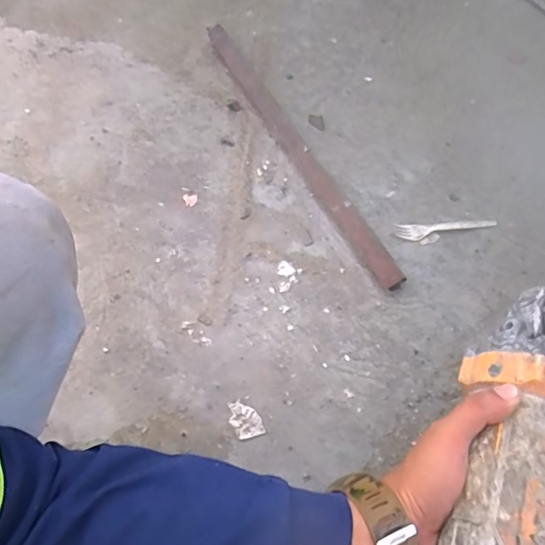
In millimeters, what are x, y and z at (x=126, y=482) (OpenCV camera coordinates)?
(-84, 120, 281)

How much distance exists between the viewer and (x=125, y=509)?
272 mm

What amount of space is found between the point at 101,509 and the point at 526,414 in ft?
0.864

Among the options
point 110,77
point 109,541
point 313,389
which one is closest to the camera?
point 109,541

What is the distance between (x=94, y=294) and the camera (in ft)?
2.178

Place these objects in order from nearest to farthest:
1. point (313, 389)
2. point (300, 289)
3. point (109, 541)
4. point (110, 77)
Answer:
1. point (109, 541)
2. point (313, 389)
3. point (300, 289)
4. point (110, 77)

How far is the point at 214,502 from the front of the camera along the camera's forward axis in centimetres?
28.9

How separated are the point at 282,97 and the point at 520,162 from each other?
1.259ft

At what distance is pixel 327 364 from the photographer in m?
0.612

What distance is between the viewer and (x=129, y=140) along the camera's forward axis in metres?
0.790

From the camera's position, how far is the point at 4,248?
0.744 feet

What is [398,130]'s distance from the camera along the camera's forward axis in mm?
776

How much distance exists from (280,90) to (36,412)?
2.225 ft

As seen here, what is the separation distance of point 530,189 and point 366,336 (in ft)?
1.098

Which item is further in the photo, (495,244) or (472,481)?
(495,244)

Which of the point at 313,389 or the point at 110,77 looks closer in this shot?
the point at 313,389

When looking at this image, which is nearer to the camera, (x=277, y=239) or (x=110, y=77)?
(x=277, y=239)

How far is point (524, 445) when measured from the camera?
30.6 cm

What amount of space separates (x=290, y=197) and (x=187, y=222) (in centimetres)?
15.6

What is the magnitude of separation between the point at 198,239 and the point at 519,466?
504 millimetres

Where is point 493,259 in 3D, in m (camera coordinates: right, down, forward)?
(0.298, -0.017, 0.662)

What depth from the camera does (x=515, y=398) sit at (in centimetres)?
31.4

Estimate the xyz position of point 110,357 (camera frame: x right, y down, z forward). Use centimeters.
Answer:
(-20.6, 10.8, 62.5)
